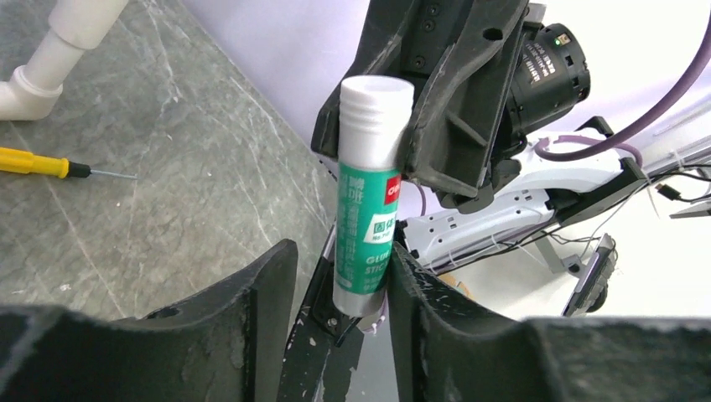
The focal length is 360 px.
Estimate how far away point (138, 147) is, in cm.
42.3
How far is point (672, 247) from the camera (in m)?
0.976
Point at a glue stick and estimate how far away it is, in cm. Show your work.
Pixel: (369, 218)
Edges: (337, 195), (398, 199)
Span in the image = sqrt((398 - 337)**2 + (199 - 195)**2) = 61 px
Actual span ~ 1.9 cm
Depth = focal length * actual span / span in the image = 360 * 1.9 / 61 = 11.2 cm
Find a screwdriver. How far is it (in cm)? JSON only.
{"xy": [38, 165], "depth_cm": 31.7}
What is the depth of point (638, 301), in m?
1.107
